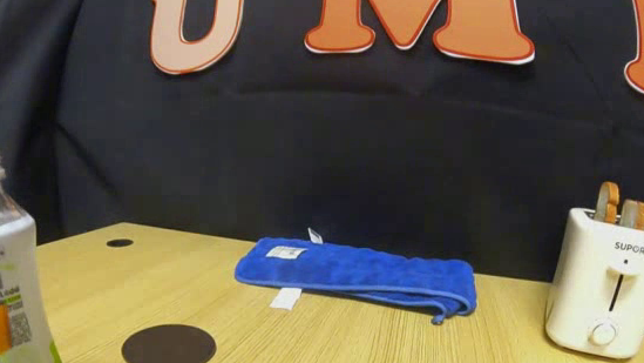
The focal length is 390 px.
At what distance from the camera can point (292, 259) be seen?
22.39 inches

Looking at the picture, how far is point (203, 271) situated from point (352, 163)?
1.014 ft

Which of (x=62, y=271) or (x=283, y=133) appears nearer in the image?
(x=62, y=271)

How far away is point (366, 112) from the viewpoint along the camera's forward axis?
62.0 cm

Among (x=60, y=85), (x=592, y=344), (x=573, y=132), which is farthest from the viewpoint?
(x=60, y=85)

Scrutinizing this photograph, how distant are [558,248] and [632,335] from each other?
249 mm

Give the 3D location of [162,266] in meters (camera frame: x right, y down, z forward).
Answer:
(-0.252, 0.140, 0.559)

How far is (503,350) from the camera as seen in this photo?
338 millimetres

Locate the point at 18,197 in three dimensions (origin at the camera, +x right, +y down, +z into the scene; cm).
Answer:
(-74.4, -1.5, 74.5)

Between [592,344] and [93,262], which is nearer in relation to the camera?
[592,344]

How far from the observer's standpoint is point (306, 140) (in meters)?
0.668

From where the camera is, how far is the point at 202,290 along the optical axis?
470mm

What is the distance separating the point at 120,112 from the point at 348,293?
0.690 metres

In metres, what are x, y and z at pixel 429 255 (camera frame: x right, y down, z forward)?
(0.182, 0.133, 0.620)

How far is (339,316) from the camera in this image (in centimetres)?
41.9

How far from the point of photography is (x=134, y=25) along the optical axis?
2.454 ft

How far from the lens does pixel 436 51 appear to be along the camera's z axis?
1.824 feet

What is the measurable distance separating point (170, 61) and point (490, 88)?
0.591m

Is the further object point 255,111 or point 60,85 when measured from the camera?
point 60,85

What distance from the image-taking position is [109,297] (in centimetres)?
42.9

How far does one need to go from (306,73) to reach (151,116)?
352 mm

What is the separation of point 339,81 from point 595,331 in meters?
0.543

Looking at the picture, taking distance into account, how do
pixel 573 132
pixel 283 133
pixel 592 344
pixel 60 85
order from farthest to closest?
1. pixel 60 85
2. pixel 283 133
3. pixel 573 132
4. pixel 592 344
